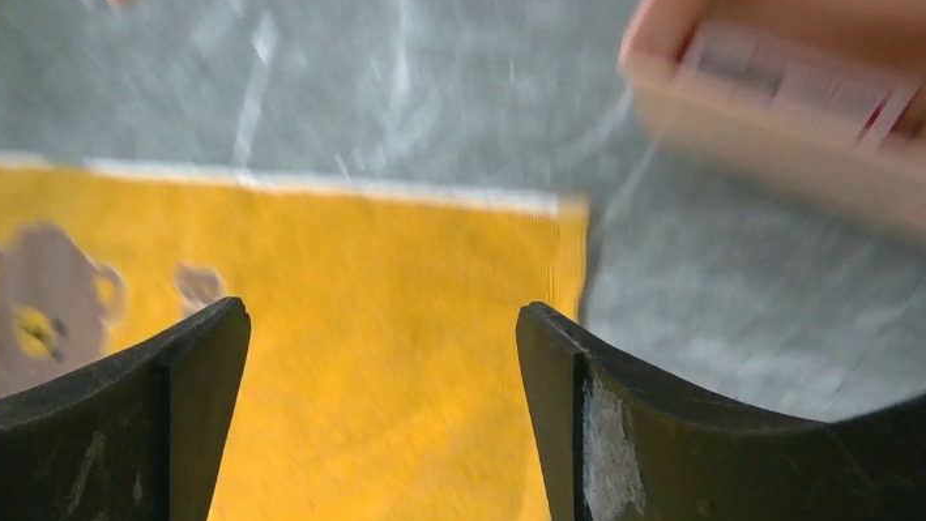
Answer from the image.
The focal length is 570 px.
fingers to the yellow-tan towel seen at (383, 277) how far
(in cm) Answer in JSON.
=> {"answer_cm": 13.1}
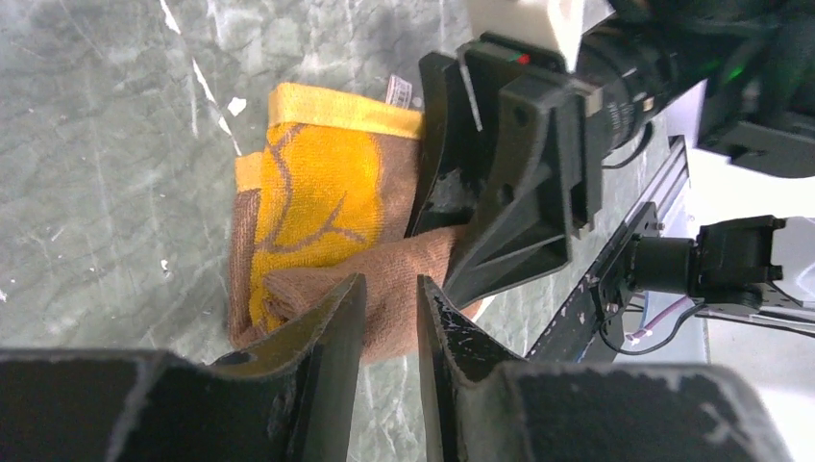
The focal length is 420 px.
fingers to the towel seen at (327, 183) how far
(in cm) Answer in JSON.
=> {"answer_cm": 6.6}
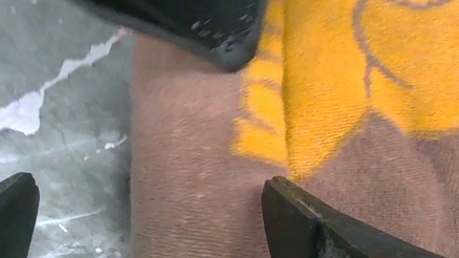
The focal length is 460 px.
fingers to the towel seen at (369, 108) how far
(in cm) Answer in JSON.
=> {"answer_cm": 9.6}
